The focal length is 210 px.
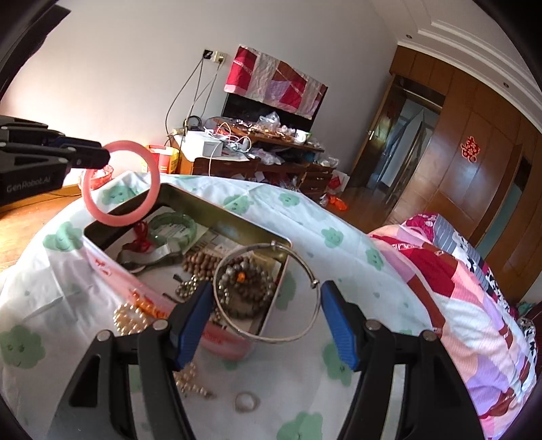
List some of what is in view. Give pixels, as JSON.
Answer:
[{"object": "small ring", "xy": [247, 401]}, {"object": "green bangle", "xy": [173, 227]}, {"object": "pearl strand", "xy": [127, 318]}, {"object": "red cord", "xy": [141, 237]}]

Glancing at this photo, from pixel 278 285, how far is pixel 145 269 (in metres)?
0.142

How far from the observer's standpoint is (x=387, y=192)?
3.986m

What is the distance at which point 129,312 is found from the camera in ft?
0.495

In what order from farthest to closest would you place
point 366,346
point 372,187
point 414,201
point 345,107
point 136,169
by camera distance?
point 372,187 > point 414,201 > point 345,107 > point 136,169 > point 366,346

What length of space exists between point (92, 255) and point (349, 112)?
104.61 inches

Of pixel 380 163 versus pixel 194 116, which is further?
pixel 380 163

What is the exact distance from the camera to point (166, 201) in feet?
0.913

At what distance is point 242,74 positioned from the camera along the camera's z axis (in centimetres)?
104.2

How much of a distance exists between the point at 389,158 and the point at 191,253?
4.736 metres

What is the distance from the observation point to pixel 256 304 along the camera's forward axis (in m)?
0.199

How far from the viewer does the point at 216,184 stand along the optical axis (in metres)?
0.377

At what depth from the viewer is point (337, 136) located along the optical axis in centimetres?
220.1

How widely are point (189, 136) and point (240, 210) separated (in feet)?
3.090

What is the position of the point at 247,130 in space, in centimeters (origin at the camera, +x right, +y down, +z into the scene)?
(-11.1, -65.4, 123.3)

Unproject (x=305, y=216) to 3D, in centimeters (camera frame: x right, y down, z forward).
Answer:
(8.0, -2.7, 39.8)

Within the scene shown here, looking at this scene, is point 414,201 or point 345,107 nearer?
point 345,107

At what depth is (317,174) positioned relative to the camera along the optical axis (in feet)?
5.829
